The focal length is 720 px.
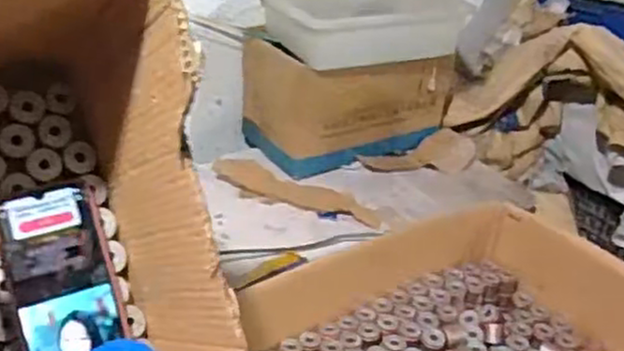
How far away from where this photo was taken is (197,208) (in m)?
0.472

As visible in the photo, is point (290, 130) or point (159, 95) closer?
point (159, 95)

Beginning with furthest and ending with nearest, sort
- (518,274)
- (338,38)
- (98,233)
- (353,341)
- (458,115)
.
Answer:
(458,115), (338,38), (518,274), (353,341), (98,233)

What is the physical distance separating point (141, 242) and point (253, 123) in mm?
819

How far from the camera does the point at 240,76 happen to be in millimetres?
1416

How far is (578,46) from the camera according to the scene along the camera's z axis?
1395 mm

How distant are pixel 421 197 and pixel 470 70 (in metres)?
0.526

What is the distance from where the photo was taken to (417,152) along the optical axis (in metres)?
1.466

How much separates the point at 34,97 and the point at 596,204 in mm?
1546

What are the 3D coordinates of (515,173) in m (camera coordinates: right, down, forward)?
(0.464, -0.006, 1.655)

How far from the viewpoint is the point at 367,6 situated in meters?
1.446

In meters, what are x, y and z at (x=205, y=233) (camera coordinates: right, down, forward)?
(-0.070, 0.038, 0.471)

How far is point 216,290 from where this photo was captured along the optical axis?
47.5 centimetres

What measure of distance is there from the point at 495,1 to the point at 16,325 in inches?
55.42

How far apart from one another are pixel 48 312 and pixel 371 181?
2.856ft

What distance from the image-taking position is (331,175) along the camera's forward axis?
1.350 metres

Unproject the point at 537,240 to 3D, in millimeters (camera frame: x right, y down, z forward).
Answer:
(255, 73, 824)

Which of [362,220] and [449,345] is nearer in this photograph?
[449,345]

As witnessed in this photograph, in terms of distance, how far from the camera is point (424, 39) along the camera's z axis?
49.95 inches

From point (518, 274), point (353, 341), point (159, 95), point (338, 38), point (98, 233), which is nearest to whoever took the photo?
point (159, 95)

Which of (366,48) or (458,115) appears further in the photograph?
(458,115)

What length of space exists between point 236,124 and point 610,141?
74.0 cm

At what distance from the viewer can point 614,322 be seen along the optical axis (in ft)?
2.574
